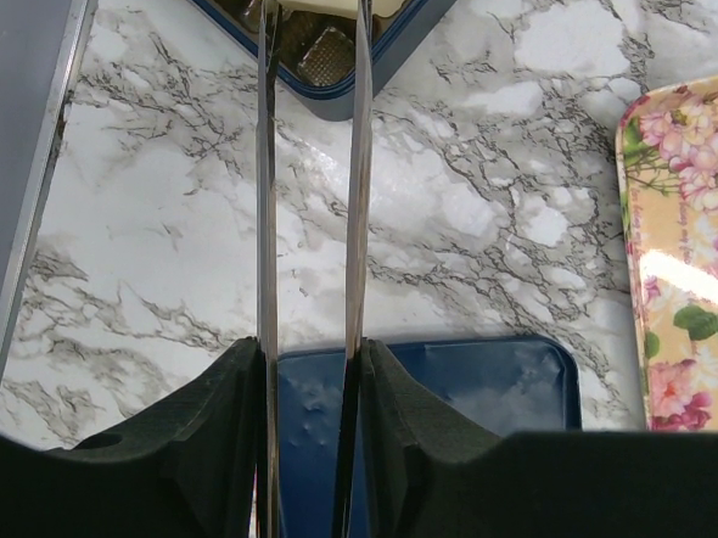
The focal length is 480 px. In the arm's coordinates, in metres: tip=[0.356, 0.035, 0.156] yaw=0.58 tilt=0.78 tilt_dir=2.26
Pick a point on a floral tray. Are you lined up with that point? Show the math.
Floral tray: pixel (667, 132)
Spot straight below the gripper: (346, 297)
Error right in the picture: about 0.171 m
Error up in the picture: about 0.091 m
Picture right, in the arm's axes = (cos(yaw), sin(yaw)) = (cos(0.58), sin(0.58)) = (0.836, 0.548)
Picture up, in the arm's axes = (-sin(yaw), cos(yaw)) = (-0.548, 0.836)
Move = error right * picture right + error up * picture up = 0.171 * (0.836, 0.548) + 0.091 * (-0.548, 0.836) = (0.093, 0.170) m
Goal = tip + move = (0.356, 0.035) + (0.093, 0.170) = (0.449, 0.205) m
Length of the move = sqrt(0.093^2 + 0.170^2) = 0.194 m
Lined up (within 0.02 m)? 0.194 >= 0.02, so no
